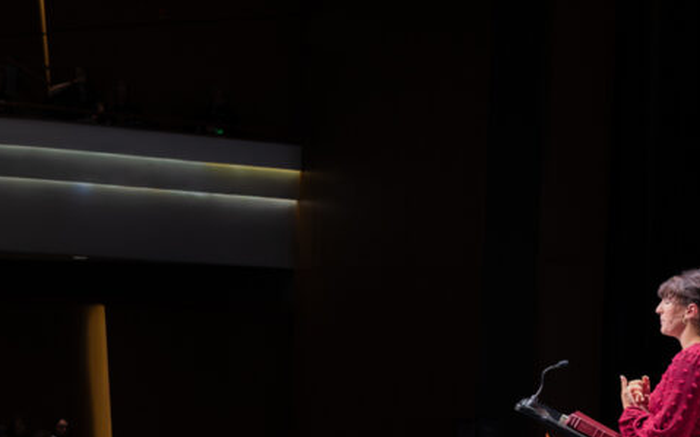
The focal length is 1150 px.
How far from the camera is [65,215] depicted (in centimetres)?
920

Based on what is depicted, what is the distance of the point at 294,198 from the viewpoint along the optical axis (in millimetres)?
9951

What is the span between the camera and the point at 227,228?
9.70 m

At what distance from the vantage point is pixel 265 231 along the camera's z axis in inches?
386

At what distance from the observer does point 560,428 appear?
3106 millimetres

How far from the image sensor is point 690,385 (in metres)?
3.10

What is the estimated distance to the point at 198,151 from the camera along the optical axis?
957 centimetres

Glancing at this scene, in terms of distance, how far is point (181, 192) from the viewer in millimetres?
9648

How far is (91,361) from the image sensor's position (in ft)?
35.7
